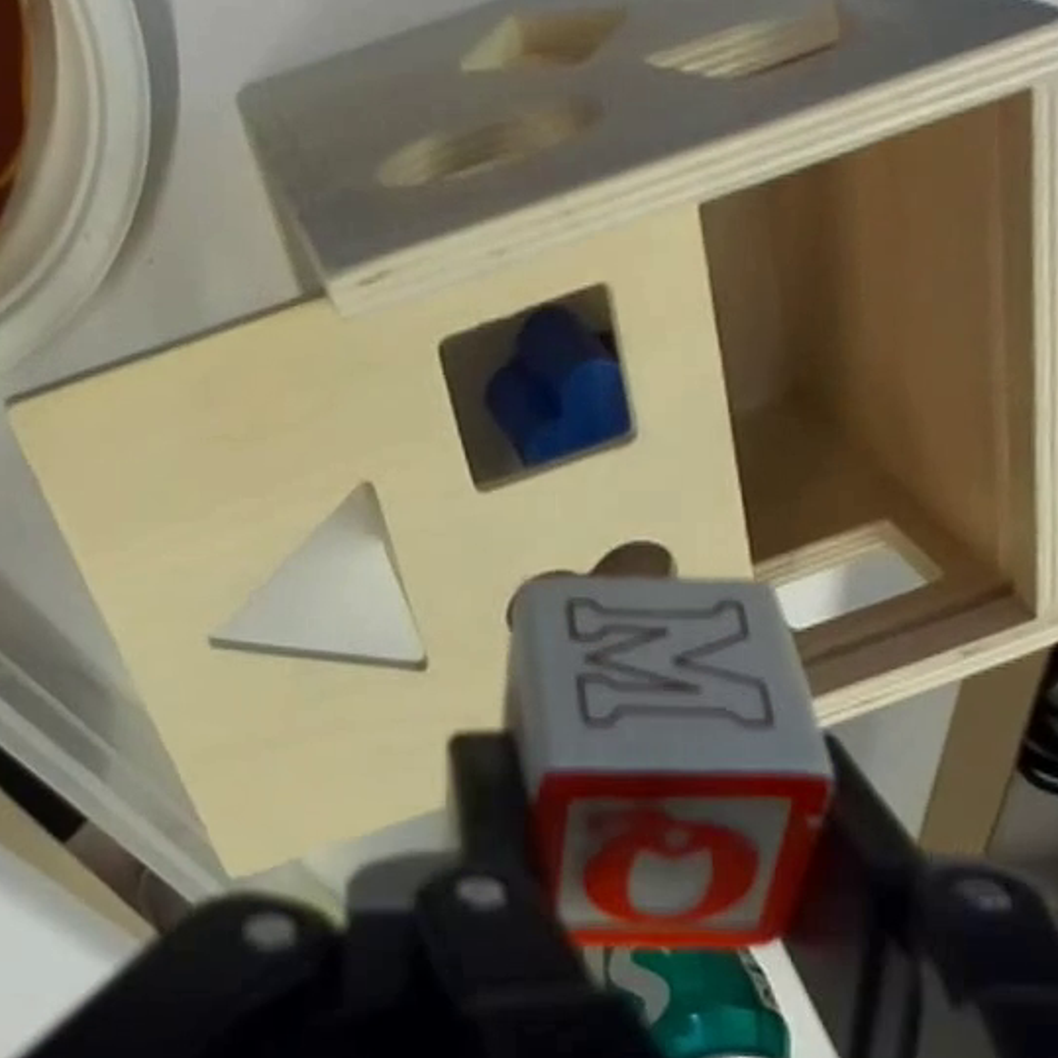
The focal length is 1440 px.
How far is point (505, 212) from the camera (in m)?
0.25
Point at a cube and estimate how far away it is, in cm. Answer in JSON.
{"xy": [674, 672], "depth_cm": 16.0}
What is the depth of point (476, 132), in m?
0.29
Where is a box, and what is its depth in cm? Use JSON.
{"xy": [154, 487], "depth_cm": 27.2}
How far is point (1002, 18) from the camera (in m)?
0.26
